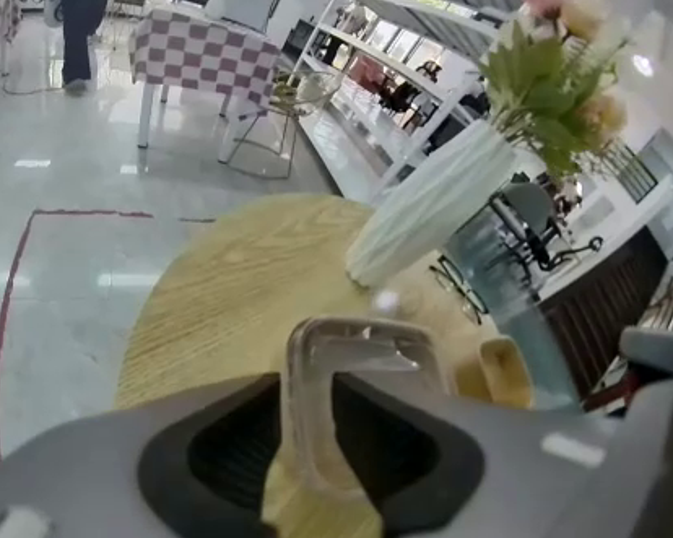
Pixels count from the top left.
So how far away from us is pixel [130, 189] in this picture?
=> about 90.6 centimeters
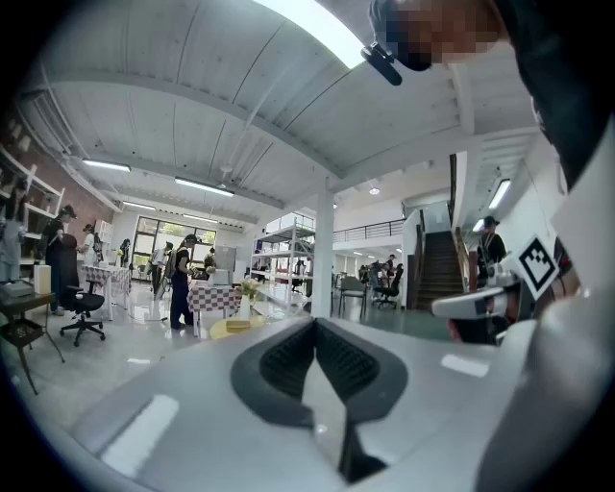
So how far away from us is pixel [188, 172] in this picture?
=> about 226.9 centimeters
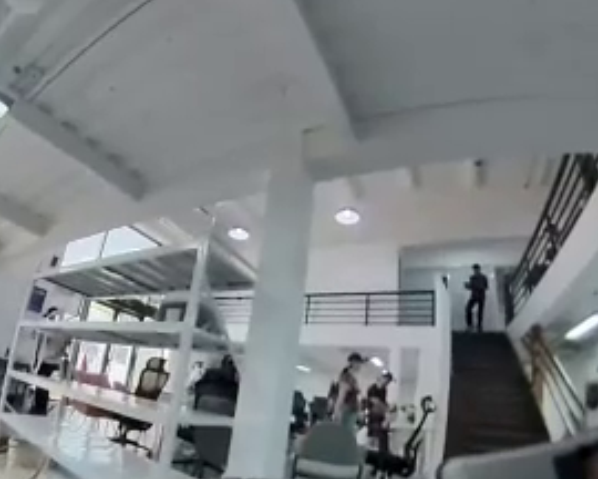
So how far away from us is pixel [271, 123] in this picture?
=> about 231.4 centimeters
